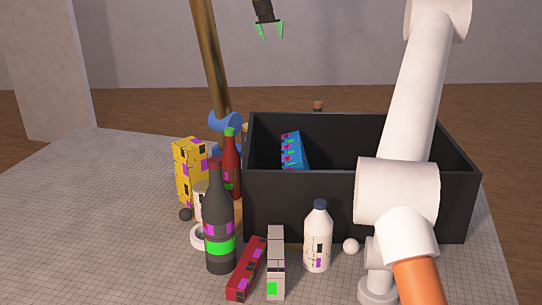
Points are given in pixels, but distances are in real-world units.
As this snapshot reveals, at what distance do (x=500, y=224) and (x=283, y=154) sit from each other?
1807 millimetres

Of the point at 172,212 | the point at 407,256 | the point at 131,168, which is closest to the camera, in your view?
the point at 407,256

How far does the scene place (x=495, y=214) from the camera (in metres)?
2.568

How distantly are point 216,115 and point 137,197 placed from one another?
1.249 ft

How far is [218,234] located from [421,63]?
64.5 cm

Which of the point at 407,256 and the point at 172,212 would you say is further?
the point at 172,212

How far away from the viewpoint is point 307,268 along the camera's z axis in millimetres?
1078

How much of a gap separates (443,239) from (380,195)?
0.852m

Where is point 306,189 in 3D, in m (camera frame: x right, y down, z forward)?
(0.090, 0.095, 1.096)

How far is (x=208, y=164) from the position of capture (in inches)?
37.66

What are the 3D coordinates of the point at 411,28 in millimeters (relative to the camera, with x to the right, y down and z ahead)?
(190, -167, 588)

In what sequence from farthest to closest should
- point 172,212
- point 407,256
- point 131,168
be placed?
point 131,168, point 172,212, point 407,256

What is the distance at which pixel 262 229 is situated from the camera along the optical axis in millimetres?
1154

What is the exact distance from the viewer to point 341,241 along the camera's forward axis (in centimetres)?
116.9

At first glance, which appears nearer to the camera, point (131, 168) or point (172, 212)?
point (172, 212)

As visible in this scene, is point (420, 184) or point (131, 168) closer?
point (420, 184)

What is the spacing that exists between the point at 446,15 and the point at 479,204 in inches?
37.06

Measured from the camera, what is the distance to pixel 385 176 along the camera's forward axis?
420 mm

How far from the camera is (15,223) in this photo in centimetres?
125.2

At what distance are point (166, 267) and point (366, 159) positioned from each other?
0.792 meters

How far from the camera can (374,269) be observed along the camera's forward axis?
3.047ft

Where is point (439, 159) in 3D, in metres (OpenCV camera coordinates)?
(0.515, 0.023, 1.320)

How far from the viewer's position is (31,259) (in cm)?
111.9
